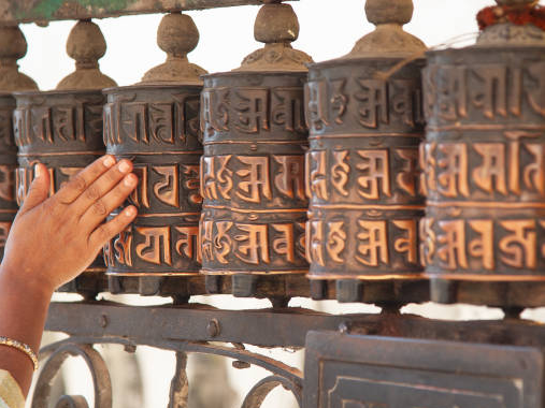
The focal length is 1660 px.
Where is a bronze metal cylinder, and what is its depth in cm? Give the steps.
Position in the image: (363, 169)
Endpoints: (363, 57), (363, 278)
Size in the image = 278 - 57 = 221 px
True size ≈ 22.5 cm
Distance from the camera = focal length * true size / size in the image = 1660 * 22.5 / 221 = 169.0 cm
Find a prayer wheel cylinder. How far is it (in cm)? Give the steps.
Position in the image: (159, 170)
Endpoints: (153, 294), (168, 15)
Size in the image = sqrt((168 - 153)^2 + (294 - 15)^2) = 279 px
True size ≈ 31.2 cm
Distance from the camera = focal length * true size / size in the image = 1660 * 31.2 / 279 = 185.6 cm
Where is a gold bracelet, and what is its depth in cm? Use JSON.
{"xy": [4, 343], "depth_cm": 175.8}
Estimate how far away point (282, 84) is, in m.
1.76
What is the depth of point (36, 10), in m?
2.05
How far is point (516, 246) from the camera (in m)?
1.59
